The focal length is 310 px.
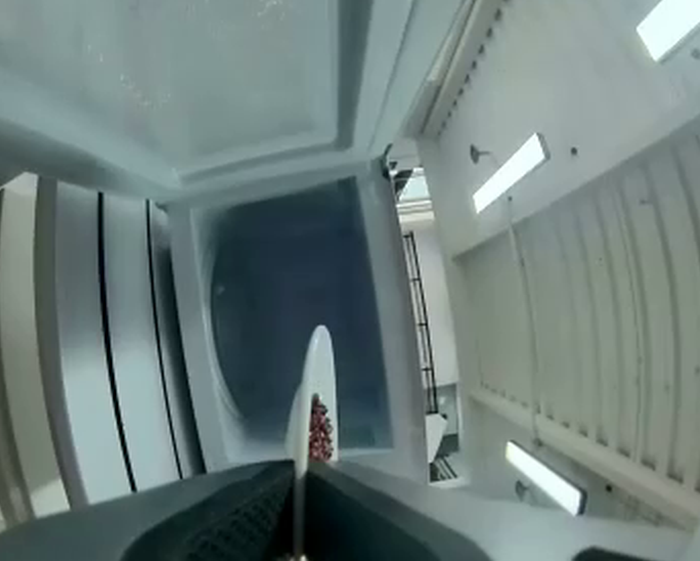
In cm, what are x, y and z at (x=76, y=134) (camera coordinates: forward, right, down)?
(10.9, -12.9, -7.6)

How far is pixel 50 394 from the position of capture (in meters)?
0.124

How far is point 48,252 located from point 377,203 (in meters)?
0.249

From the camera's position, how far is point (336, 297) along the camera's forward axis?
0.897ft

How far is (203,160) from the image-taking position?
0.649 ft

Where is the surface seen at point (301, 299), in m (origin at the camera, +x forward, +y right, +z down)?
(0.276, -0.043, 0.017)

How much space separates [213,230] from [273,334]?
0.117 m

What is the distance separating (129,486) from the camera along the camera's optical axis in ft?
0.508

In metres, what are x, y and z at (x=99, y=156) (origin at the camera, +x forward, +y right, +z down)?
(0.136, -0.139, -0.075)

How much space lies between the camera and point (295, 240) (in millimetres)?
279

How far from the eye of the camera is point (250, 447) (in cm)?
25.8

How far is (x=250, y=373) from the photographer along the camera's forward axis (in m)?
0.268

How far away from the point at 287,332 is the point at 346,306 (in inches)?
2.35

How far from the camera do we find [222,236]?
0.278m

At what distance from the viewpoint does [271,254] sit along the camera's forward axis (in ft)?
0.915

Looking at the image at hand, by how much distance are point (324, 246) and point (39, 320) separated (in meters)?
0.227
